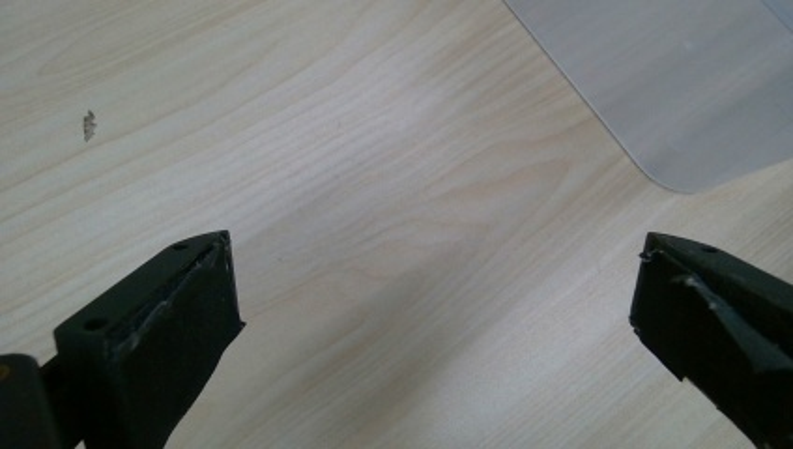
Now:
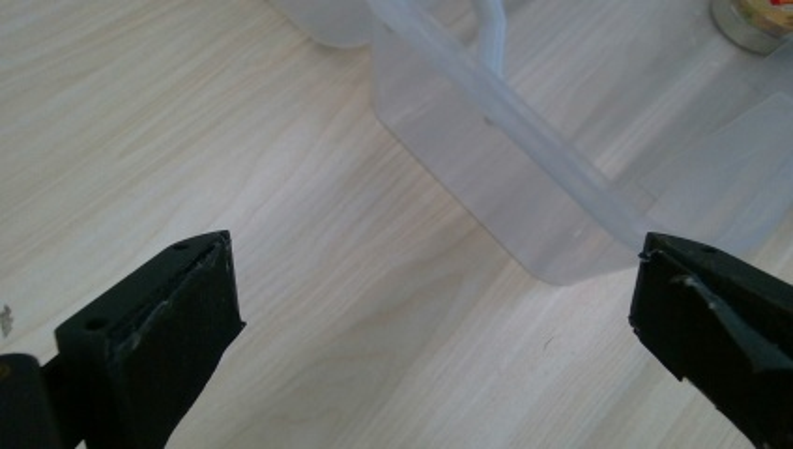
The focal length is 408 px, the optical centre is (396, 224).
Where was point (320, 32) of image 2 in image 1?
out of view
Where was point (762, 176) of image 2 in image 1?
out of view
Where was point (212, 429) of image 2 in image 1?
[287, 268]
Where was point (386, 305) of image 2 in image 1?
[484, 179]
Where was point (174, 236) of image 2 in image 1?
[269, 73]
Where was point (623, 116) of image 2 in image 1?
[768, 32]
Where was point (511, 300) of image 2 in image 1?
[620, 197]
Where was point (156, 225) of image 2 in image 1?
[251, 59]
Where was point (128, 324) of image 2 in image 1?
on the gripper
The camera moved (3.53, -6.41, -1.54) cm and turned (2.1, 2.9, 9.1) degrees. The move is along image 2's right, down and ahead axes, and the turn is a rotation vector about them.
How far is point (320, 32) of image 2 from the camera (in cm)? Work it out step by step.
In image 1: out of view, so can't triangulate
Estimated depth ≈ 26.7 cm
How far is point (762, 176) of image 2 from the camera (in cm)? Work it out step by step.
In image 1: out of view, so can't triangulate
Estimated depth ≈ 26.0 cm
